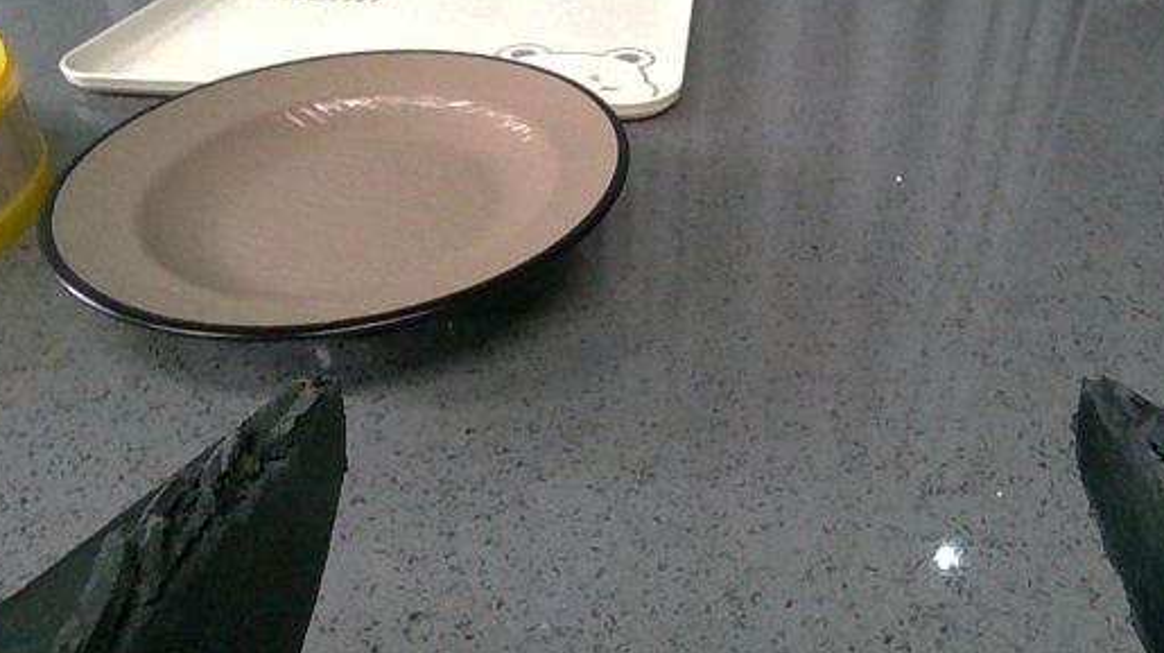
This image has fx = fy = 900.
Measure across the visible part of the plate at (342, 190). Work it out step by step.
Real span ≈ 21.5 cm
Edge pixels: (41, 224), (626, 165)
Span in pixels = sqrt((626 - 41)^2 + (224 - 165)^2) = 588 px
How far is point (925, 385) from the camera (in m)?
0.322
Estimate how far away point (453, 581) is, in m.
0.251
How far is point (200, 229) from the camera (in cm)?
36.3
